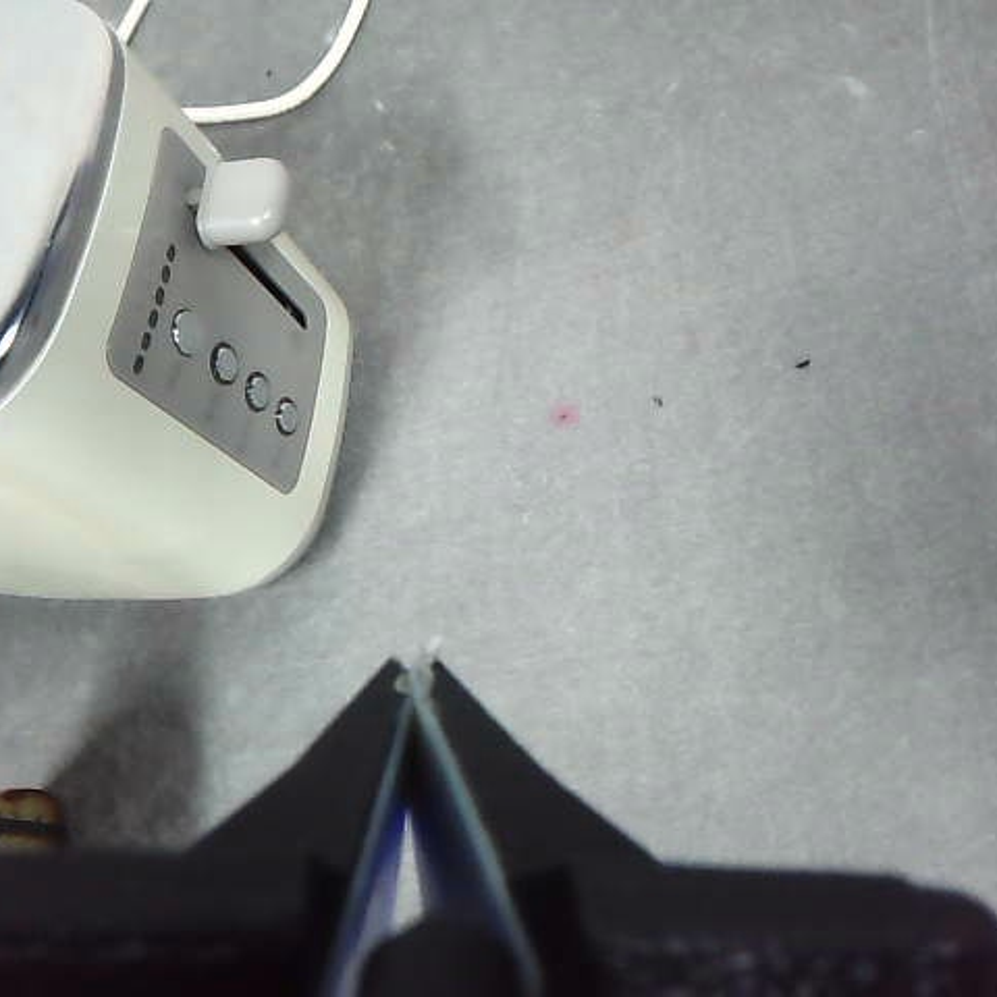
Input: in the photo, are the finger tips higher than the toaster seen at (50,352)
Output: no
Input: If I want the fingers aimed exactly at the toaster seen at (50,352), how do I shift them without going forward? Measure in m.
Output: left by 0.097 / up by 0.019
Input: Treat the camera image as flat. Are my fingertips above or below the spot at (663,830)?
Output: above
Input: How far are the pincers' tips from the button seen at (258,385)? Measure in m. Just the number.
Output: 0.207
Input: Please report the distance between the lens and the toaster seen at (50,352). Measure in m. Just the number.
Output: 0.242
